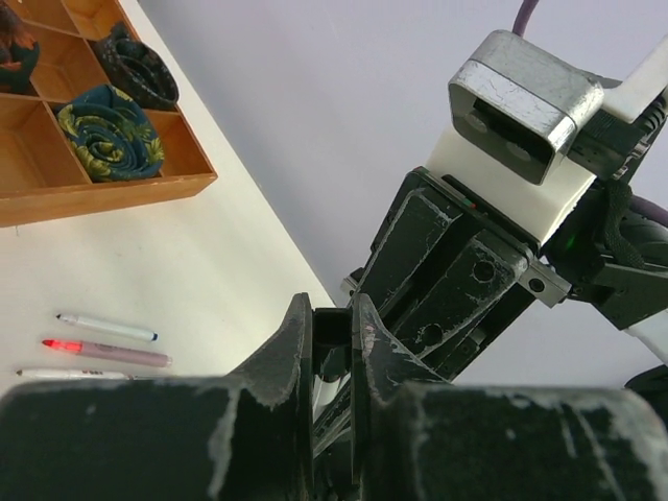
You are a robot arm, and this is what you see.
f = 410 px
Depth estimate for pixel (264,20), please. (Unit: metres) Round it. approximately 0.64 metres
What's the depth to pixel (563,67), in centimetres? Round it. approximately 12 centimetres
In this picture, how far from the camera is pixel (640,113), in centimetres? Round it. approximately 12 centimetres
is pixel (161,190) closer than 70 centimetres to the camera yes
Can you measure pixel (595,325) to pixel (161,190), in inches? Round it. approximately 26 inches
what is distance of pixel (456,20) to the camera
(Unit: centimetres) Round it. approximately 56 centimetres
